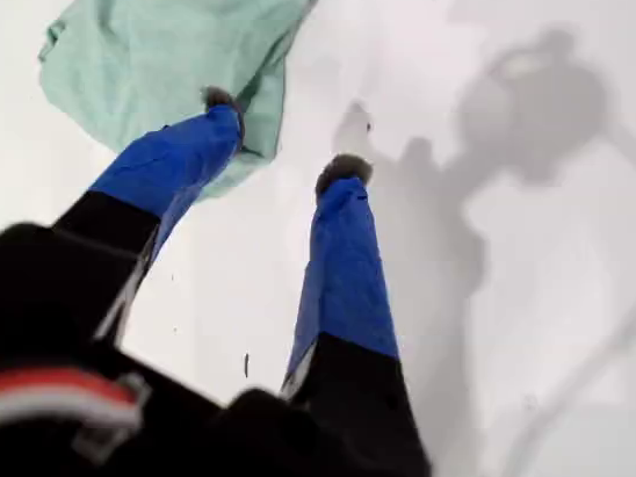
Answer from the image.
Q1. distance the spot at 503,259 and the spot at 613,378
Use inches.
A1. About 2.7 inches apart.

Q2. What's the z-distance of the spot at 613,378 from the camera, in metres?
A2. That's 0.256 metres.

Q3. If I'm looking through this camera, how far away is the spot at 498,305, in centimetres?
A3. 27.7 centimetres from the camera.

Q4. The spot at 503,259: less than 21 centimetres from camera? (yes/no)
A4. No.

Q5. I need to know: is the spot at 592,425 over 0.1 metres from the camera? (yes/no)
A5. Yes.

